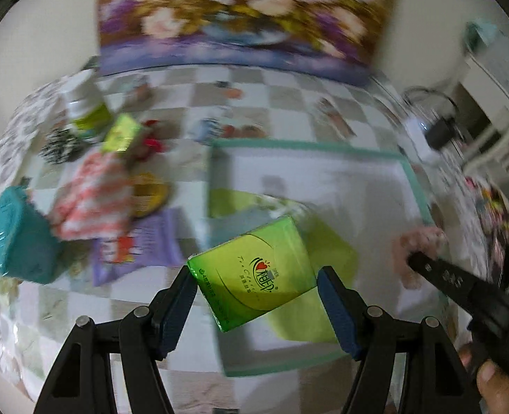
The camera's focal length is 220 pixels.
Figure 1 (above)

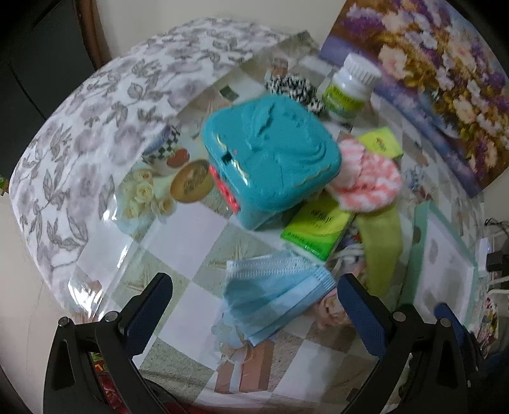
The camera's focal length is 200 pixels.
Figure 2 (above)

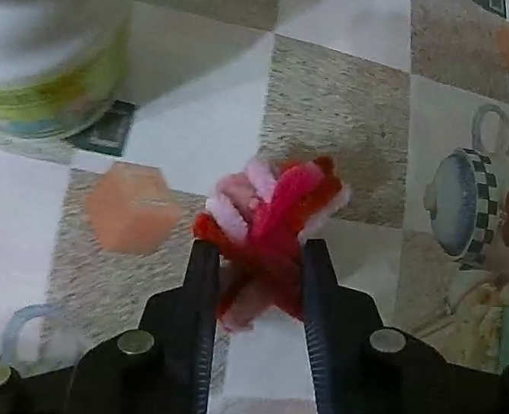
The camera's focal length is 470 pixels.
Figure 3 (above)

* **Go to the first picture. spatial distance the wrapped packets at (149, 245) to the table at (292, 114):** 10 in
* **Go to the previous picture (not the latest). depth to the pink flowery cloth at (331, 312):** 6 in
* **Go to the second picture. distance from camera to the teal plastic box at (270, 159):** 4 in
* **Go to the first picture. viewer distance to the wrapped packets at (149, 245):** 7 in
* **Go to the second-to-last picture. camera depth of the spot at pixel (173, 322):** 6 in
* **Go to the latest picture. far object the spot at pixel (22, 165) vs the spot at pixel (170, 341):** The spot at pixel (22, 165)
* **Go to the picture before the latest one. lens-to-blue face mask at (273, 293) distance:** 6 in
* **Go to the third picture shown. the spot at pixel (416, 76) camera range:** 7 in
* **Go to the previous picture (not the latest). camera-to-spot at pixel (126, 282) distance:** 6 in
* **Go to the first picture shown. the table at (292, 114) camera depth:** 12 in
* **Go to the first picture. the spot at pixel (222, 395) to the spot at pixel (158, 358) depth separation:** 3 in
